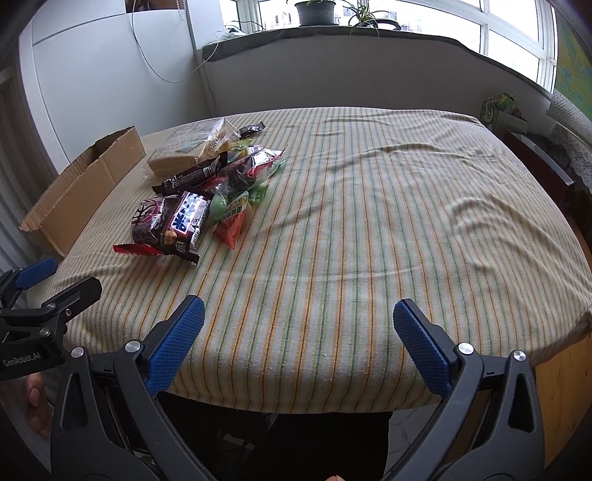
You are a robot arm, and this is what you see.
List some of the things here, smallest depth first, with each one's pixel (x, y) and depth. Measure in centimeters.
- red snack wrapper: [144, 249]; 15.0 cm
- dark snack package: [172, 225]; 15.2 cm
- red snack wrapper: [227, 230]; 16.1 cm
- striped tablecloth: [368, 210]; 17.8 cm
- dark snack package: [194, 176]; 20.0 cm
- plastic-wrapped bread: [188, 144]; 24.2 cm
- dark snack package: [246, 131]; 30.0 cm

